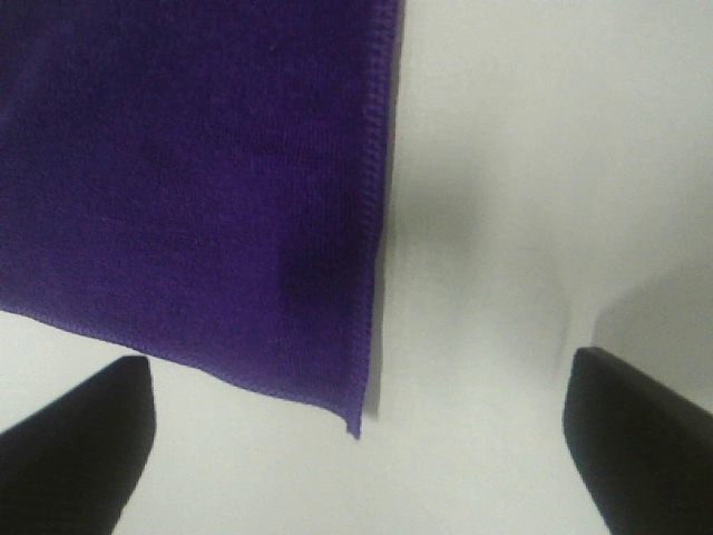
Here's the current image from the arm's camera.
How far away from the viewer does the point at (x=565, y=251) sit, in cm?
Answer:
12.5 centimeters
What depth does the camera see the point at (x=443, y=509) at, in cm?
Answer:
16.6 centimeters
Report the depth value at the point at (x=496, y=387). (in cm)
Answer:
14.4 centimeters
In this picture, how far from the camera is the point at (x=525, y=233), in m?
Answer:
0.127 meters
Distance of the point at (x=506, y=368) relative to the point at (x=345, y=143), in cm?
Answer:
6.9 centimeters
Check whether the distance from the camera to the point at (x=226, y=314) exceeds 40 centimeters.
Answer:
no
